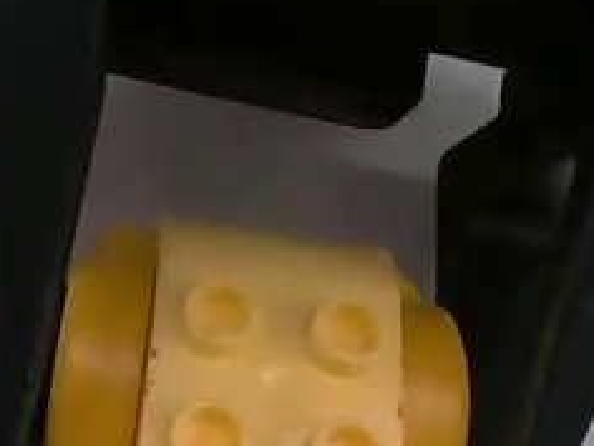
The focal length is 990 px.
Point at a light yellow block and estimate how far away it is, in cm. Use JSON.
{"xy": [273, 391], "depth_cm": 11.8}
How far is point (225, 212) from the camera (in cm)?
17.4
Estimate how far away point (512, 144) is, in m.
0.135
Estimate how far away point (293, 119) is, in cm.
18.6
